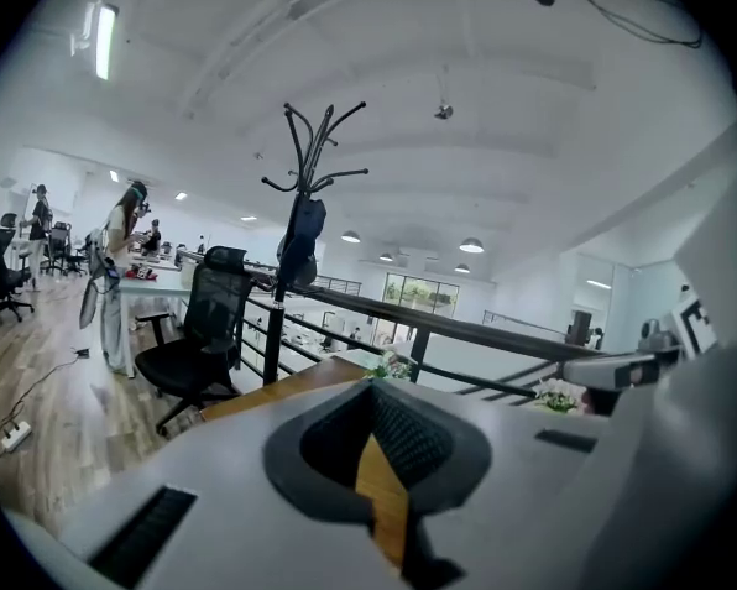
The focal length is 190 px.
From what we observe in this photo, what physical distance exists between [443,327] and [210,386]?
1245 mm

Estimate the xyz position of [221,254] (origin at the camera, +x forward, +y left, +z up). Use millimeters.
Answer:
(1101, 1037, 284)

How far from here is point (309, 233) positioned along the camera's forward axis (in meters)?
0.494

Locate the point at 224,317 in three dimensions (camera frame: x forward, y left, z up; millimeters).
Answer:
(1059, 959, -155)

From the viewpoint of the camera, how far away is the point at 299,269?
0.528 metres

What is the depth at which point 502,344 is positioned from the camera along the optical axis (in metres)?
0.648

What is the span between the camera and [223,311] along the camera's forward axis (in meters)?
1.066

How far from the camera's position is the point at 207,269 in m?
1.082

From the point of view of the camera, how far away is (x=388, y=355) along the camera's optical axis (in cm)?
49.6

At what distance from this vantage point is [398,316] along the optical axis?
32.18 inches

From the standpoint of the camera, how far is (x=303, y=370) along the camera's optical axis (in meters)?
0.654

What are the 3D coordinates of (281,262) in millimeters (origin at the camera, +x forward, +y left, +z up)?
(481, 240, 88)

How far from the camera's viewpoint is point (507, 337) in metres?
0.645
